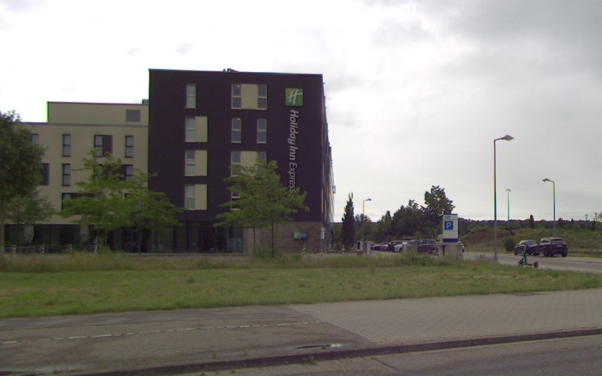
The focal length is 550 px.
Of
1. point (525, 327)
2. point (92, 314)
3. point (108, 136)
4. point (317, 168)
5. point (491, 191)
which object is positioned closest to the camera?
point (525, 327)

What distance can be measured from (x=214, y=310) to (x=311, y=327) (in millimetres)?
2638

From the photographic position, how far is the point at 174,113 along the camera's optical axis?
5361 cm

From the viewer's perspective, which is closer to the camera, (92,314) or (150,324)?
(150,324)

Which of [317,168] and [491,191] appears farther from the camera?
[317,168]

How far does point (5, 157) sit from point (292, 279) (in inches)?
493

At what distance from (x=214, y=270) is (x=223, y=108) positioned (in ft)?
113

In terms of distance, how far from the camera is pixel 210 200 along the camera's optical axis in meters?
52.6

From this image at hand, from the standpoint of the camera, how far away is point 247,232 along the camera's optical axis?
5231 cm

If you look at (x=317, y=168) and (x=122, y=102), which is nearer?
(x=317, y=168)

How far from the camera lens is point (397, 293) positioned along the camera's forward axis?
37.8 feet

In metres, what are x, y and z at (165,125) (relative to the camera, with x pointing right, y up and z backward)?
(-11.97, 5.34, -53.50)

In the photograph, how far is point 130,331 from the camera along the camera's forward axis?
24.8 feet

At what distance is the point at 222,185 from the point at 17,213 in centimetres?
1832

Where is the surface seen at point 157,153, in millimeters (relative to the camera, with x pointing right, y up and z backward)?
(-12668, 2886, -53282)

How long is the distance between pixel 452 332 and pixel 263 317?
2915mm

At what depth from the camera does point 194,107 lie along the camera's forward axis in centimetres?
5351

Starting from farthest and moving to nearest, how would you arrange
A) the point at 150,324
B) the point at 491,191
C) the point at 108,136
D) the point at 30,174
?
the point at 108,136 > the point at 491,191 > the point at 30,174 > the point at 150,324

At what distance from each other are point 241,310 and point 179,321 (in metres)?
1.48

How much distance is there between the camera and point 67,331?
7518 mm

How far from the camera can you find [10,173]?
76.6ft

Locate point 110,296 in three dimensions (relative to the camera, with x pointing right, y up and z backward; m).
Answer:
(-3.81, -2.16, -11.94)

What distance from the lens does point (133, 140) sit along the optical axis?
63.6 metres
